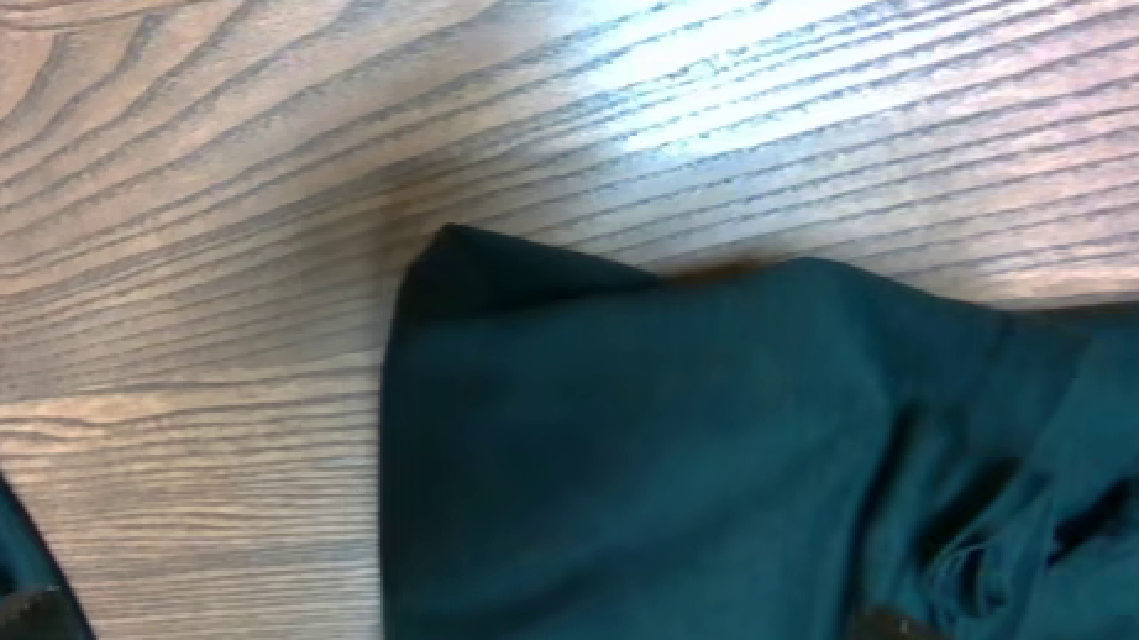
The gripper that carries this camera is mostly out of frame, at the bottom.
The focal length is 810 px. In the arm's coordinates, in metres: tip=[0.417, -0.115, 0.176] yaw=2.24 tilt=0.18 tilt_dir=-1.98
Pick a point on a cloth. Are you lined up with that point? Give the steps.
Cloth: at (710, 463)
Spot straight below the gripper: (505, 292)
Error right in the image ≈ 0.070 m
Error up in the image ≈ -0.054 m
Image right, in the arm's axes = (cos(yaw), sin(yaw)) = (cos(2.24), sin(2.24)) = (-0.620, 0.784)
Image up, in the arm's axes = (-sin(yaw), cos(yaw)) = (-0.784, -0.620)
Move = error right × image right + error up × image up = 0.070 × (-0.620, 0.784) + (-0.054) × (-0.784, -0.620) = (-0.001, 0.088) m
Goal = tip + move = (0.417, -0.115) + (-0.001, 0.088) = (0.416, -0.027) m
Length of the move = √((-0.001)² + 0.088²) = 0.088 m
Lined up (within 0.02 m)? 0.088 ≥ 0.02, so no
